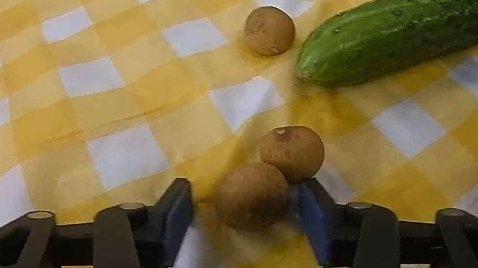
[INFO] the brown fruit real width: 2.7 cm
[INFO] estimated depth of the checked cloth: 23.9 cm
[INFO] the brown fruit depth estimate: 14.4 cm
